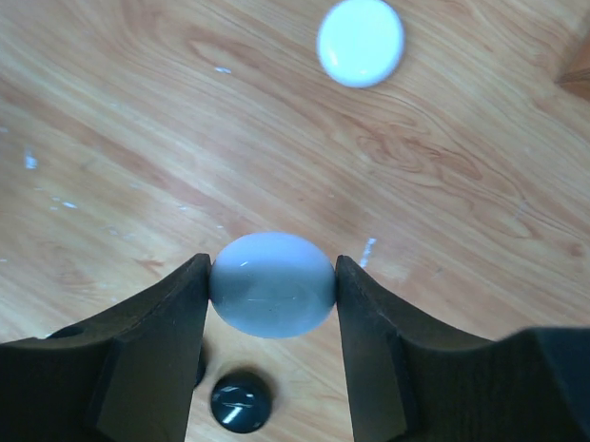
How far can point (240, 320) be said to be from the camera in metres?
0.132

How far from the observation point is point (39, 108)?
0.257 meters

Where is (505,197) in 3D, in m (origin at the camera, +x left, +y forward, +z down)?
(-0.136, 0.239, -0.015)

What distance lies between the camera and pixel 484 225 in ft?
0.804

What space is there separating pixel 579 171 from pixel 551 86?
5.6 cm

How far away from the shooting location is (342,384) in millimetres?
284

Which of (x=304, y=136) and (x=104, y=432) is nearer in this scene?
(x=104, y=432)

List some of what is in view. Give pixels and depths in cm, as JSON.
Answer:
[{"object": "glossy white oval charging case", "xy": [271, 284], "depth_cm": 12.5}]

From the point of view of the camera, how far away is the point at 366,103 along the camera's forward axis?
0.769ft

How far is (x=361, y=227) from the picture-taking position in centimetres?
25.4

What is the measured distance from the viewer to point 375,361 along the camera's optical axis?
3.29 inches

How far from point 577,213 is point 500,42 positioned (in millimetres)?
119

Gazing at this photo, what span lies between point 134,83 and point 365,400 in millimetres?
242

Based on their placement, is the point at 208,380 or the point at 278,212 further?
the point at 208,380

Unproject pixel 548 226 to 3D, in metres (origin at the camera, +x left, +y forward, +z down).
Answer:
(-0.165, 0.241, 0.004)

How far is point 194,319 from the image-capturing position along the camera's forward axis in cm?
12.0

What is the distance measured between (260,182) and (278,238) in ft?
0.414

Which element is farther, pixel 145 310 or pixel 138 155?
pixel 138 155
